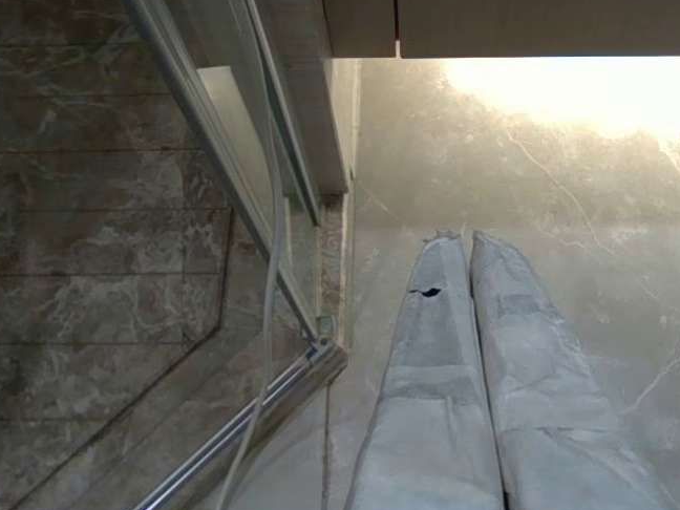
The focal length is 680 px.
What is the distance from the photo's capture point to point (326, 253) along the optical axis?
741mm

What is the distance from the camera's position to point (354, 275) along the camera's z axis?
77.9cm

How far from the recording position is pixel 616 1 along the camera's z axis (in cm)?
54.8

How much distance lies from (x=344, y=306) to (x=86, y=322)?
27.4cm

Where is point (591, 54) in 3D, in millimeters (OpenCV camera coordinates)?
(227, -182, 605)

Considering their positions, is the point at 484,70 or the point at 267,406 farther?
the point at 484,70

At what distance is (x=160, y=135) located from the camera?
85.4cm

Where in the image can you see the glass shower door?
[207,117]

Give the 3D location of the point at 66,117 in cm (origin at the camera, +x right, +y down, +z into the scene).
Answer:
(-32.9, -16.7, 87.1)

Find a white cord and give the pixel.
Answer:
[267,322]

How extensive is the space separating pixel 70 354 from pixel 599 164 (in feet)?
2.093

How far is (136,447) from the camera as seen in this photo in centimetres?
68.8

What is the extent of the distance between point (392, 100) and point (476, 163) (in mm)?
139

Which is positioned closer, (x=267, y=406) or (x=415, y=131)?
(x=267, y=406)

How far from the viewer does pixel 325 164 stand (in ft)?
2.271

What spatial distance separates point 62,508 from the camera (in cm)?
66.9

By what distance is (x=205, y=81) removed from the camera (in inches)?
13.32

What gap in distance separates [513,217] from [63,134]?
0.547 meters
